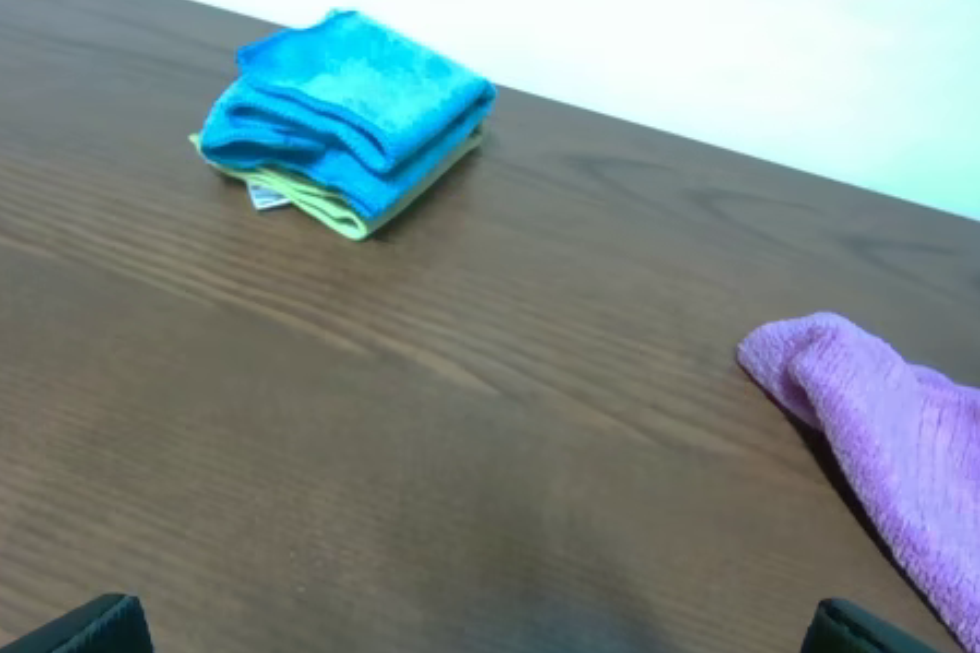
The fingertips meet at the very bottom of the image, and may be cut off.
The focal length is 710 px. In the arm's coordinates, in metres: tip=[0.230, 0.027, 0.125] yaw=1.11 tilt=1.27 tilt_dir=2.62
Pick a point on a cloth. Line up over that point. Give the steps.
Cloth: at (350, 108)
Going straight down, the gripper lands: below the image
Error right in the image ~ -0.049 m
Error up in the image ~ 0.304 m
Image right, in the arm's axes = (cos(yaw), sin(yaw)) = (cos(1.11), sin(1.11)) = (0.445, 0.896)
Image up, in the arm's axes = (-sin(yaw), cos(yaw)) = (-0.896, 0.445)
Move = error right * image right + error up * image up = -0.049 * (0.445, 0.896) + 0.304 * (-0.896, 0.445) = (-0.294, 0.091) m
Goal = tip + move = (0.230, 0.027) + (-0.294, 0.091) = (-0.064, 0.118) m
Length of the move = sqrt((-0.294)**2 + 0.091**2) = 0.308 m
Already lined up (within 0.02 m)? 0.308 >= 0.02, so no
